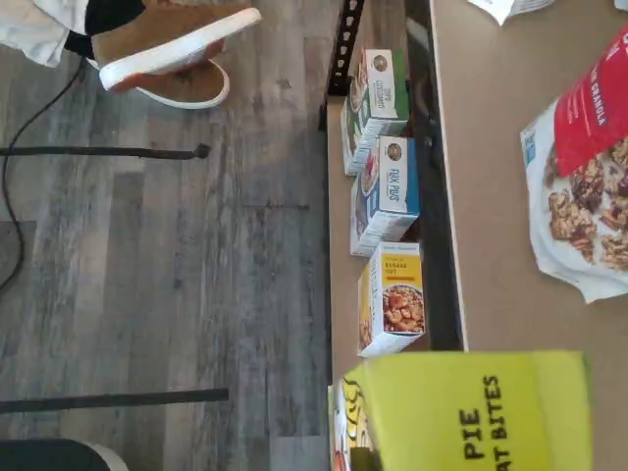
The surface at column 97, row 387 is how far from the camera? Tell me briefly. Close to 1006 millimeters.
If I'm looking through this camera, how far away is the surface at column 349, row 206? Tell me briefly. Depth: 1083 millimeters.
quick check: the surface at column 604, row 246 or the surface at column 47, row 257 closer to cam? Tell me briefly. The surface at column 604, row 246, I think.
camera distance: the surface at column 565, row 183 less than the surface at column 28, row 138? yes
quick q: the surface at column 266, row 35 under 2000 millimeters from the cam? yes
